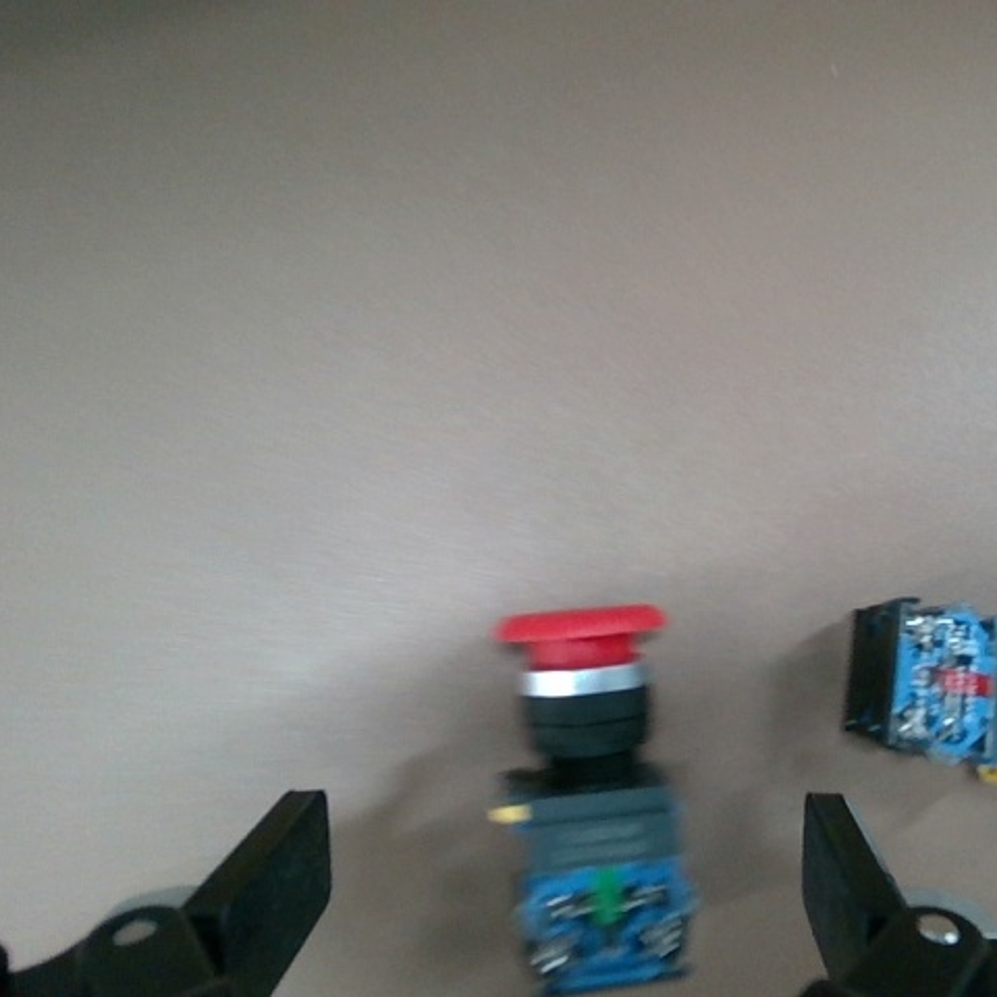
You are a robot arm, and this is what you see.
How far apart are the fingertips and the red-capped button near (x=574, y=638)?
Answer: ~0.04 m.
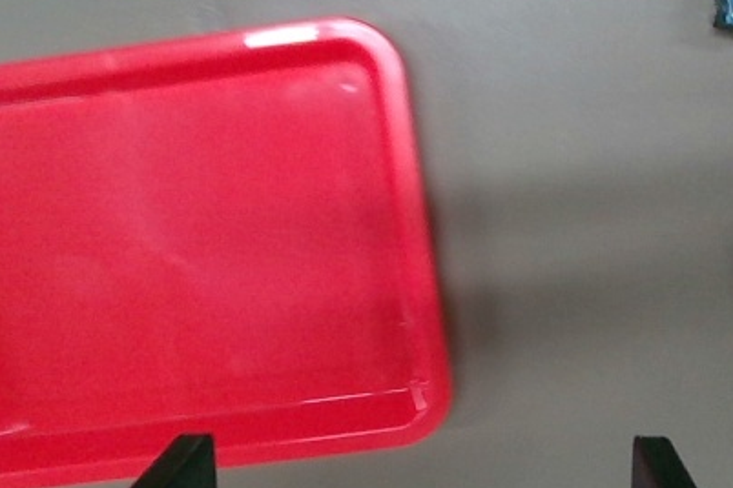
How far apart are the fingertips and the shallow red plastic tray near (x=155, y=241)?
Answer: ~0.34 m.
